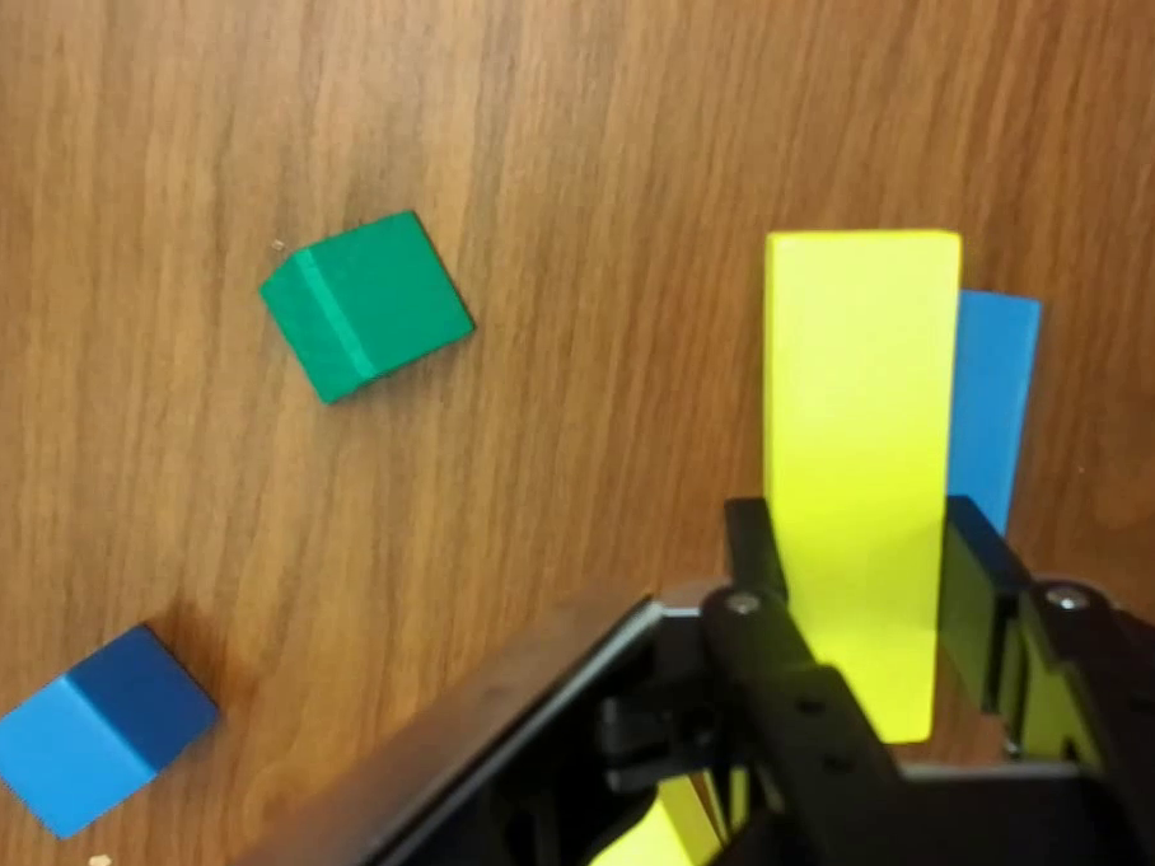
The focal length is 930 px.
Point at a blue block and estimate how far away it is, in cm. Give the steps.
Pixel: (112, 720)
Edge pixels: (59, 678), (139, 788)
Span in pixels = sqrt((139 - 59)^2 + (788 - 678)^2) = 136 px
Actual span ≈ 3.0 cm
Depth = focal length * actual span / span in pixels = 930 * 3.0 / 136 = 20.5 cm
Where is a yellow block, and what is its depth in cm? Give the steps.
Pixel: (859, 284)
Edge pixels: (765, 481), (944, 487)
Span in pixels = sqrt((944 - 765)^2 + (487 - 481)^2) = 179 px
Actual span ≈ 3.1 cm
Depth = focal length * actual span / span in pixels = 930 * 3.1 / 179 = 16.1 cm
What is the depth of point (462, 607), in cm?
22.6
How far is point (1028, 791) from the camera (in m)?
0.09
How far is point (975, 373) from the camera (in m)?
0.17
